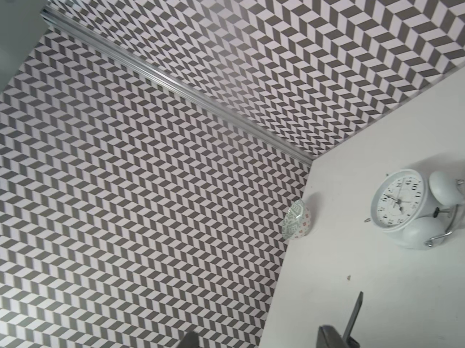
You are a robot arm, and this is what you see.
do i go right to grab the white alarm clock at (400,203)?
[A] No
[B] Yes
B
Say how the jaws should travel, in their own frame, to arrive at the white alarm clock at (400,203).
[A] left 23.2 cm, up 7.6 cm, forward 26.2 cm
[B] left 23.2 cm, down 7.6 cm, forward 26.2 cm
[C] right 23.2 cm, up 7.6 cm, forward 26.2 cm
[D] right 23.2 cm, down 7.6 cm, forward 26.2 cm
D
